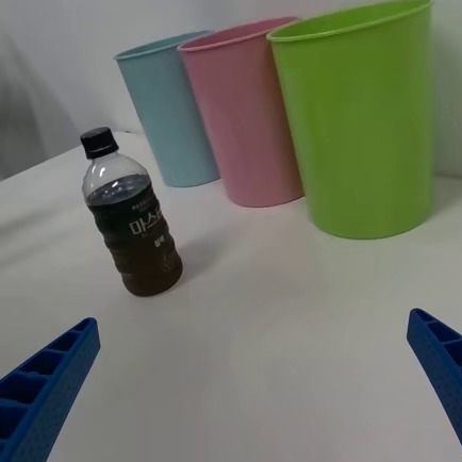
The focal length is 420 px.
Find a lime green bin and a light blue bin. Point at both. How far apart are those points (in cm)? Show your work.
Lime green bin: pixel (362, 119), depth ~ 39.6 cm
Light blue bin: pixel (169, 111), depth ~ 63.3 cm
Gap in the image plane ~ 23.7 cm
Depth gap = 63.3 - 39.6 = 23.7 cm
Straight-line distance = sqrt(gap in the image plane**2 + depth gap**2) = sqrt(23.7**2 + 23.7**2) = 33.5 cm
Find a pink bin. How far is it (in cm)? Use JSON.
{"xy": [247, 113], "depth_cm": 51.4}
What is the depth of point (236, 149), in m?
0.548
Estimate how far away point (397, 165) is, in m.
0.419
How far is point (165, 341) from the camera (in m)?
0.396
